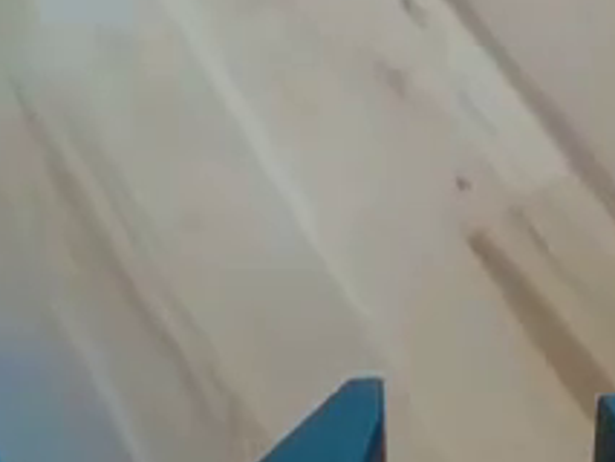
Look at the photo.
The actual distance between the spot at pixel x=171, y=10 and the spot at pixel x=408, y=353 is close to 6.7 in.
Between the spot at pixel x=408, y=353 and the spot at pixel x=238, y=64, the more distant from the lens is the spot at pixel x=238, y=64.
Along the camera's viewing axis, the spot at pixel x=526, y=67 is 12.8 in out.
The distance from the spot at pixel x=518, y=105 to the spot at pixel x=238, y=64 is 4.3 in.
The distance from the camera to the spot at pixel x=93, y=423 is 13.2 in.
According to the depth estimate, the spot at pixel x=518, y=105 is 12.7 in from the camera.
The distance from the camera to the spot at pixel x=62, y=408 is 13.4 in.
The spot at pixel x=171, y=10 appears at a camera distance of 14.9 in.
